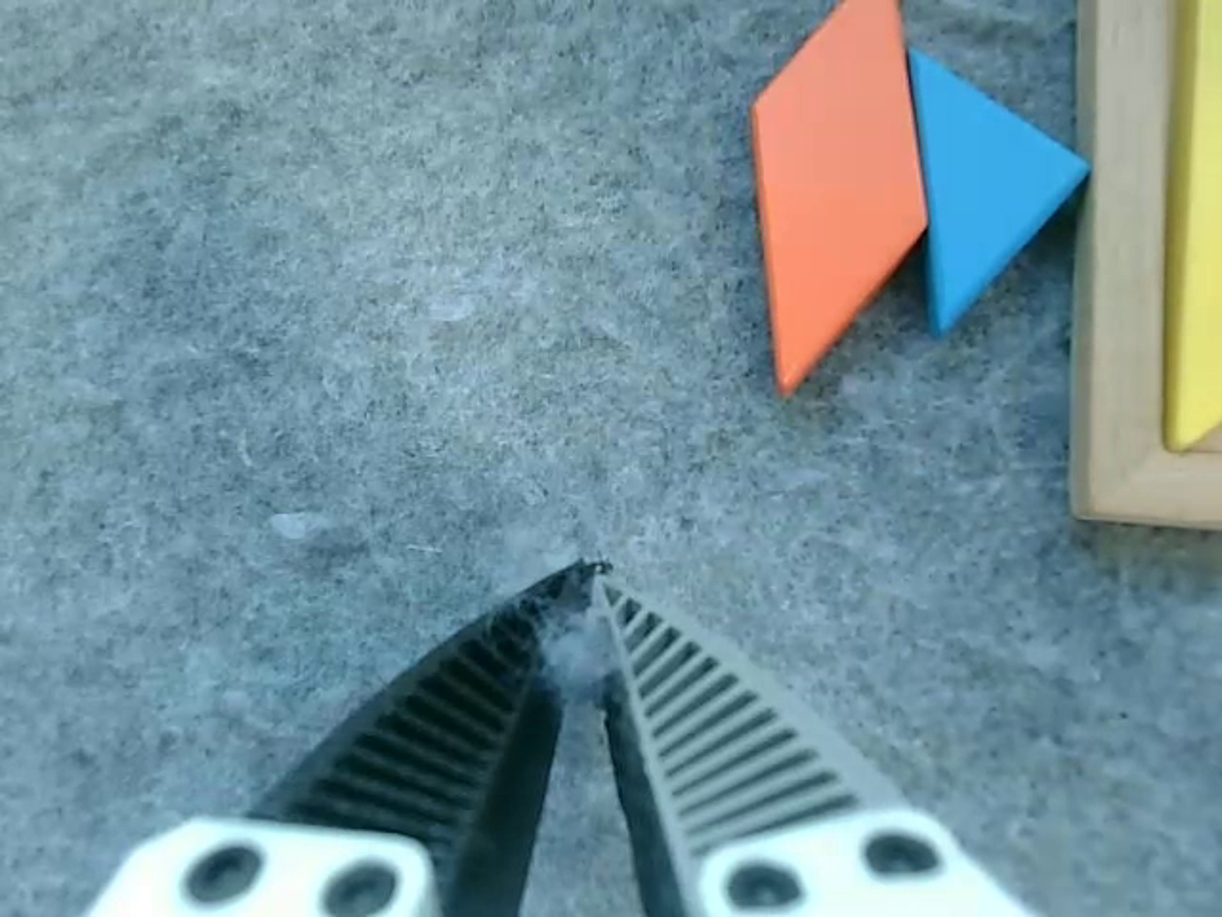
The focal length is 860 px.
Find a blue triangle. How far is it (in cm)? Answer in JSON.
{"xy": [984, 182], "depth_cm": 13.1}
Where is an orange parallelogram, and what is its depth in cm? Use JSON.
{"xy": [841, 182], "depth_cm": 13.5}
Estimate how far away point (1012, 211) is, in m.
0.130
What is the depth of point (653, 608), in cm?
11.4
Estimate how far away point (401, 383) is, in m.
0.153
